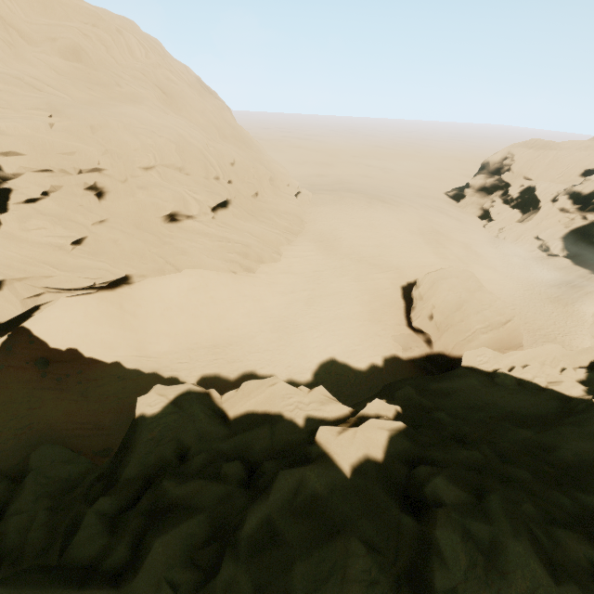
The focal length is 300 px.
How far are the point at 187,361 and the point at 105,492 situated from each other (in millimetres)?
15220

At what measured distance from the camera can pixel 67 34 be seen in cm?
2272

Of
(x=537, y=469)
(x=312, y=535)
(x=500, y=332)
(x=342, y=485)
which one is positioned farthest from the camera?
(x=500, y=332)

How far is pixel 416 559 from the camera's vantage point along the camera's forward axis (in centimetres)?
482

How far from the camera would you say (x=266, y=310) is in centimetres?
2669

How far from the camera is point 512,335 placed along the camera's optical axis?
84.9 feet

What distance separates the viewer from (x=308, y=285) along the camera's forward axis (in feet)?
96.3

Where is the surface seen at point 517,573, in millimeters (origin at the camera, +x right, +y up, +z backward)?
(3380, -4234, -4555)

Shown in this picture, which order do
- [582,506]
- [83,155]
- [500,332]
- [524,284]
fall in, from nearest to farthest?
[582,506] < [83,155] < [500,332] < [524,284]

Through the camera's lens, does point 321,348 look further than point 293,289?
No

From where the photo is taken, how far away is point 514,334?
25.9 meters

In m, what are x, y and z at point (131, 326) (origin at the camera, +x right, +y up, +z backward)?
(-12.08, -2.13, -21.66)

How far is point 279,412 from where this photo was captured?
7945mm

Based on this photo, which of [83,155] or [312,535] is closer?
[312,535]

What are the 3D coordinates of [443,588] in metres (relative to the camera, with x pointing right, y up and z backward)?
(2.15, -4.28, -4.36)

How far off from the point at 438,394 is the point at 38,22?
121 feet

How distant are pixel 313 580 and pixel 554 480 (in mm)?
7132

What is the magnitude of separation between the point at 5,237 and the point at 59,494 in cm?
1568

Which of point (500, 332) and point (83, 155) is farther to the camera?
point (500, 332)

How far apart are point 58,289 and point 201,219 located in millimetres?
12118

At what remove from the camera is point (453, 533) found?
4914 millimetres

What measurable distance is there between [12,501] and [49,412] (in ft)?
19.7

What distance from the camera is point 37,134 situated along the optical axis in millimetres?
18594
